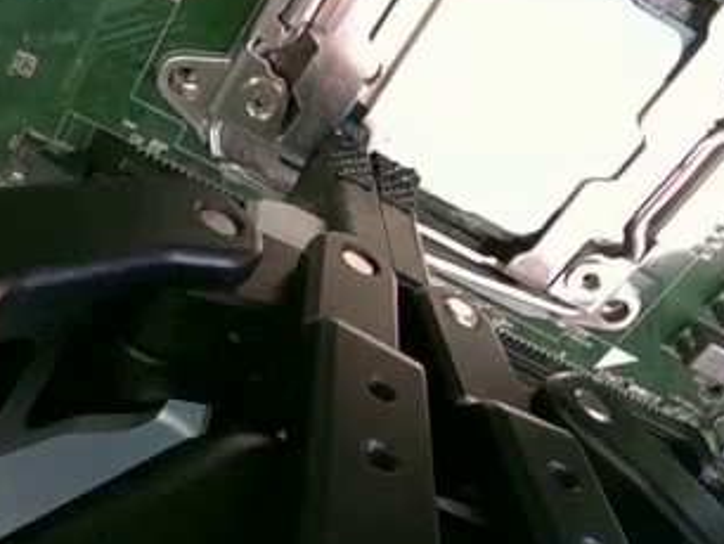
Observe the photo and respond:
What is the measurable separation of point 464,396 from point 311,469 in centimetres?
3.3

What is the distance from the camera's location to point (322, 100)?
0.155 meters

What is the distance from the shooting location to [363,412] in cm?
8.8

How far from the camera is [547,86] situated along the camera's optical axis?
15.5 centimetres

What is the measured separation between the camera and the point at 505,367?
0.390ft

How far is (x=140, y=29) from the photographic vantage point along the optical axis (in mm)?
154

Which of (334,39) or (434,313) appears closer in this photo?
(434,313)

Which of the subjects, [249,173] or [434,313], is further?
[249,173]

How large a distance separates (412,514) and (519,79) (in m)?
0.094

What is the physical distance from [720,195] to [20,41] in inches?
4.97

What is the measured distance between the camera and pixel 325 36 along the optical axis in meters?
0.149

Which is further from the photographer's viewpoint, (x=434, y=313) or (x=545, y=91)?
(x=545, y=91)

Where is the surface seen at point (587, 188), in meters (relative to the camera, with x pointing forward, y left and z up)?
(0.166, -0.039, 0.015)

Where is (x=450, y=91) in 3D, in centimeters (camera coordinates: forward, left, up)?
(15.4, -1.4, 2.9)

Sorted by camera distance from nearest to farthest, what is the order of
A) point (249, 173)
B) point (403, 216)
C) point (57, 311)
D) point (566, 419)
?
point (57, 311) → point (566, 419) → point (403, 216) → point (249, 173)

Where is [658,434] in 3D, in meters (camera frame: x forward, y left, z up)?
(0.199, -0.061, -0.033)

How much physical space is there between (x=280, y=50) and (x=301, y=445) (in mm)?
87

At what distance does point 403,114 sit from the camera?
15.6 centimetres

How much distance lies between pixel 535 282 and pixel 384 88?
1.92 inches

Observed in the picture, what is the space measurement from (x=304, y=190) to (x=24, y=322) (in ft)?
0.237

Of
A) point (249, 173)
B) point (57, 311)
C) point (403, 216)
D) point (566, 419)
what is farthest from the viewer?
point (249, 173)

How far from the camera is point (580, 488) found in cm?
9.4

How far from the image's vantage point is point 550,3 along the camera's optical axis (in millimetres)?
147
